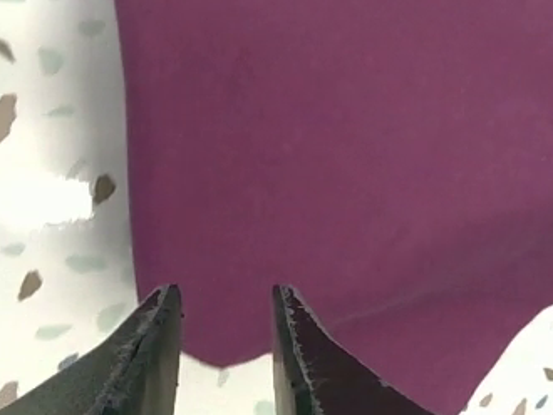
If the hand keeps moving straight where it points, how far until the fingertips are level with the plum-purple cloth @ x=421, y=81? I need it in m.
About 0.117 metres.
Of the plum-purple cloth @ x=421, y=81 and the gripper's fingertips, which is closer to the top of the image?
The plum-purple cloth @ x=421, y=81.
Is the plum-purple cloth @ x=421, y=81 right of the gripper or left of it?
Right.
